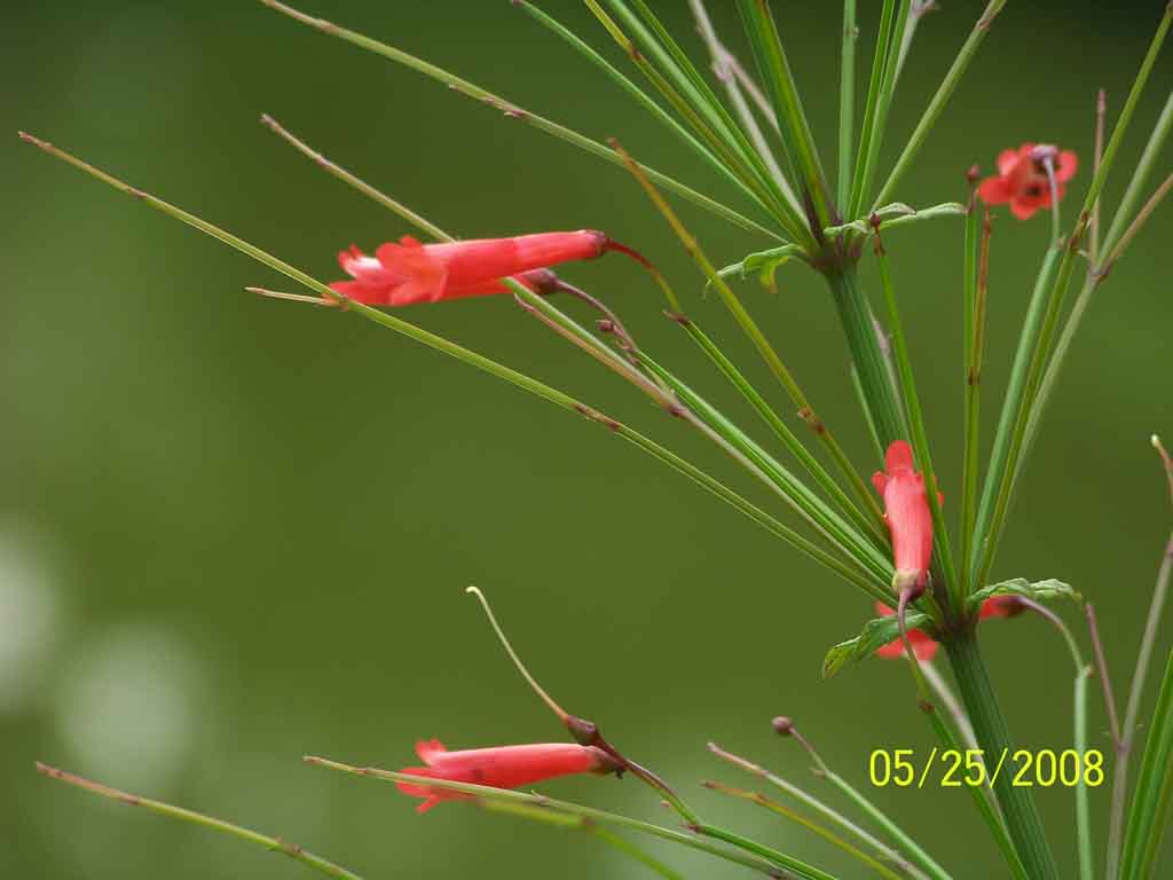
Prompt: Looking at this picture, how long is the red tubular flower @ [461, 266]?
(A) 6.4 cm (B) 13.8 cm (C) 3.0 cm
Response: C

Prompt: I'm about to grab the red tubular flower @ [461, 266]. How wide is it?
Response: 0.5 cm.

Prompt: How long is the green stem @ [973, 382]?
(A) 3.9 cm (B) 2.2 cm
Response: A

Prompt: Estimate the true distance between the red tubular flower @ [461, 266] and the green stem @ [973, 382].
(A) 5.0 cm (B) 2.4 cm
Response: A

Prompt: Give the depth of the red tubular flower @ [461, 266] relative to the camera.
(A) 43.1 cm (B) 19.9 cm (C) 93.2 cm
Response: B

